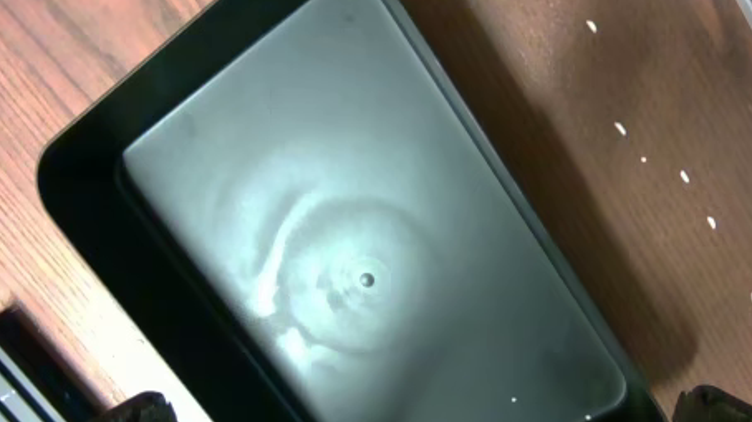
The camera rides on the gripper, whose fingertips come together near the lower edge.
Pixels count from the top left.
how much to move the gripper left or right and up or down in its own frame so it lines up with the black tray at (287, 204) left: 6.7 cm and down: 3.6 cm
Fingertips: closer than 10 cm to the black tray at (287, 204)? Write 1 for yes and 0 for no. 0
